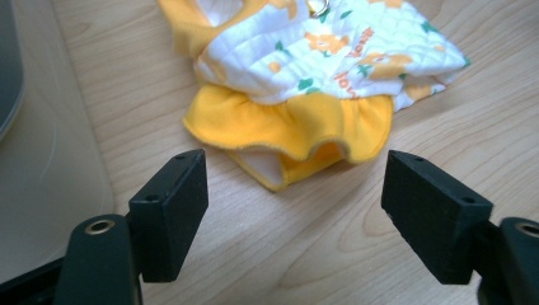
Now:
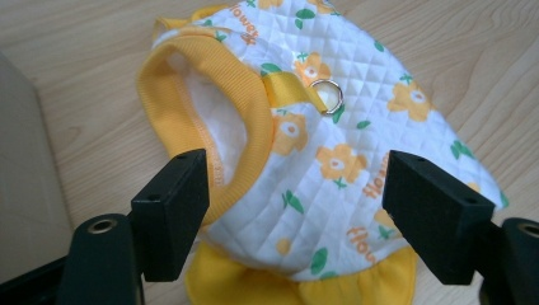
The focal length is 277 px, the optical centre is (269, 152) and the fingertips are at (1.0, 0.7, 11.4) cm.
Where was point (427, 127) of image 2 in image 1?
[401, 12]
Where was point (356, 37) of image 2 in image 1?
out of view
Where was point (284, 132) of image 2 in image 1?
out of view
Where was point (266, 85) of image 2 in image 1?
out of view
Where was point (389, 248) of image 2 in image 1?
[368, 91]
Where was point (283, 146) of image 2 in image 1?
[276, 2]
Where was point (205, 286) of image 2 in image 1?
[202, 114]
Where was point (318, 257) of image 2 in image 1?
[305, 81]
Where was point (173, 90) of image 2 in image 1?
out of view
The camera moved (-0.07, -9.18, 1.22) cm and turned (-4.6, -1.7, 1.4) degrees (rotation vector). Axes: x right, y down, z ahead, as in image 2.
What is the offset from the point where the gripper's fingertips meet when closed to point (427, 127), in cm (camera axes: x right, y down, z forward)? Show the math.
Match in image 1: (401, 12)
Lens distortion: small
With the camera's turn undone = (401, 12) rotated by (4.6, 1.7, -1.4) degrees = (414, -23)
Disparity in y = -23 - 127 = -150 px
Pixels from centre = -23 - 152 = -175 px
Depth = (focal length × move down - pixels from centre × move ahead) / disparity = (277 × (-9.18) - (-175) × 1.22) / (-150) = (-2542.86 - (-213.5)) / (-150) = -2329.36 / (-150) = 15.5 cm
Right of the camera = (x - centre x) × depth / focal length = (427 - 269) × 15.5 / 277 = 8.8 cm
Down from the camera = (y - centre y) × depth / focal length = (127 - 152) × 15.5 / 277 = -1.4 cm
Offset = (right, down, depth) - fingertips = (8.8, -1.4, 15.5) - (1.0, 0.7, 11.4) = (7.8, -2.1, 4.1) cm
Would the fingertips close on that exact spot? no
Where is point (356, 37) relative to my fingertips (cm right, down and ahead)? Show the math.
Match in image 1: out of view, so can't triangulate
Depth by eye ≈ 17.6 cm
Right of the camera = (x - centre x) × depth / focal length = (356 - 269) × 17.6 / 277 = 5.5 cm
Down from the camera = (y - centre y) × depth / focal length = (37 - 152) × 17.6 / 277 = -7.3 cm
Offset = (right, down, depth) - fingertips = (5.5, -7.3, 17.6) - (1.0, 0.7, 11.4) = (4.5, -8.0, 6.2) cm
Would the fingertips close on that exact spot? no
